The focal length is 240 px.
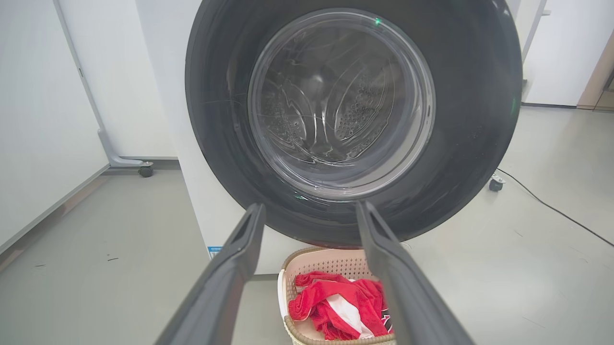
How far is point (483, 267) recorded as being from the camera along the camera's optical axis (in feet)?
2.090

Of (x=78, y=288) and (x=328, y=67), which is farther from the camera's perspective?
(x=78, y=288)

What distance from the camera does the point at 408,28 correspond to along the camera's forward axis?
1.066 ft

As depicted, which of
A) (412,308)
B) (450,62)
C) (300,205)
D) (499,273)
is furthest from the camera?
(499,273)

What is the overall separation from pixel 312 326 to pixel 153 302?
37.1 centimetres

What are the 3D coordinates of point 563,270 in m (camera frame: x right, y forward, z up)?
(0.727, 0.627, -0.288)

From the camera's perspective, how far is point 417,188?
391 mm

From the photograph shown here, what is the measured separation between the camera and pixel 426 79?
1.156ft

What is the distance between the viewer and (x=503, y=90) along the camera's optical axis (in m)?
0.274

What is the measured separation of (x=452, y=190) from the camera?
1.151 feet

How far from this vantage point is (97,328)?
468 mm

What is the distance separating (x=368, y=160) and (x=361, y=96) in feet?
0.394

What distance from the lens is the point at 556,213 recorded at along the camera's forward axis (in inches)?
33.45

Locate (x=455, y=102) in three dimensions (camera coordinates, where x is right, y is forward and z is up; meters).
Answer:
(0.214, 0.336, 0.096)

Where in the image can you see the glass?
(340,105)

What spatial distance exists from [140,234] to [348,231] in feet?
2.149

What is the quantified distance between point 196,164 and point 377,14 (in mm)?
377

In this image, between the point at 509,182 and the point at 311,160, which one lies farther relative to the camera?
the point at 509,182
